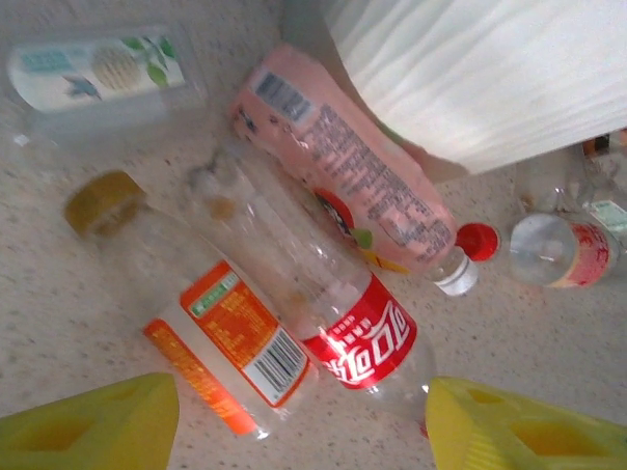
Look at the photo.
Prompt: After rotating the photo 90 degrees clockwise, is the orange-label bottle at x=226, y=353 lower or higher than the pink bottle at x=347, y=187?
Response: Higher.

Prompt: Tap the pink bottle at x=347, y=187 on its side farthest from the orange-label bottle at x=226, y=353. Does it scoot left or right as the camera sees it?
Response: Left.

